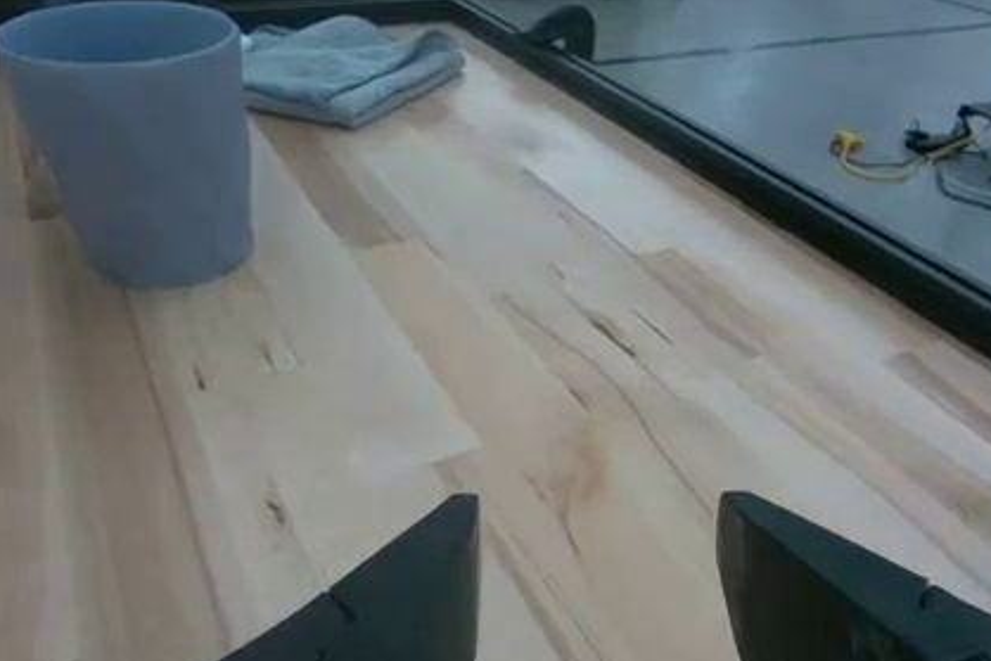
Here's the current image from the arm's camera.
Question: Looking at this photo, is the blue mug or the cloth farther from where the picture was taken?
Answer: cloth

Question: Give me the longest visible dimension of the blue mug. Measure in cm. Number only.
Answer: 12.3

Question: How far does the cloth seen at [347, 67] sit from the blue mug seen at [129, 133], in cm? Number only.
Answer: 27.8

